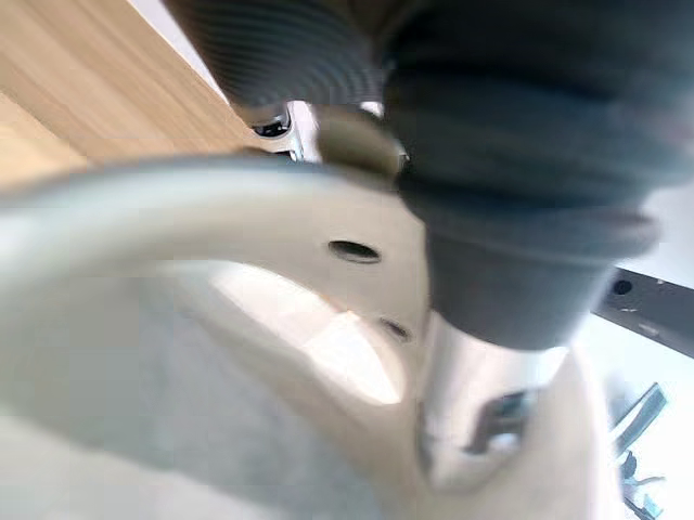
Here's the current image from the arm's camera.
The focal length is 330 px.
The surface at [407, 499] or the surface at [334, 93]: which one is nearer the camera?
The surface at [334, 93].
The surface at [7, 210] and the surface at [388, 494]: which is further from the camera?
The surface at [388, 494].
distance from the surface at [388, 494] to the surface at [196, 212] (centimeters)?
12.5 cm.
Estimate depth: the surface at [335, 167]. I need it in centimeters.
7.2 cm.
